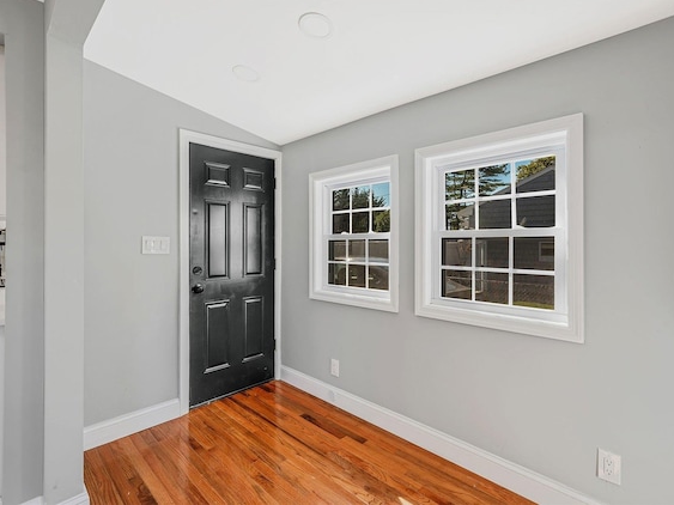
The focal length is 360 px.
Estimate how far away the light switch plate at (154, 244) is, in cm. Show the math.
Endpoints: (141, 245), (170, 246)
True size ≈ 21.0 cm
Size in the image = sqrt((170 - 141)^2 + (246 - 245)^2) = 29 px
Depth = focal length * true size / size in the image = 360 * 21.0 / 29 = 260.7 cm
